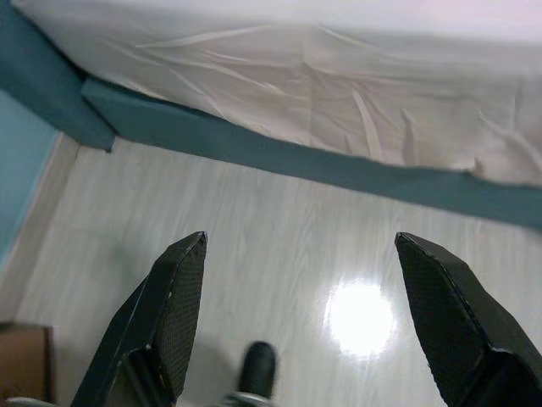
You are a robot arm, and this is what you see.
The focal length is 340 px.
**Distance from camera: which is greater, the point at <512, 374> or the point at <191, 296>?**
the point at <191, 296>

**Identify whichever of the point at <277, 296> and the point at <520, 40> lies farther from the camera.**
the point at <277, 296>

**20 centimetres — is the point at <468, 271> closer than that to the camera?**
yes

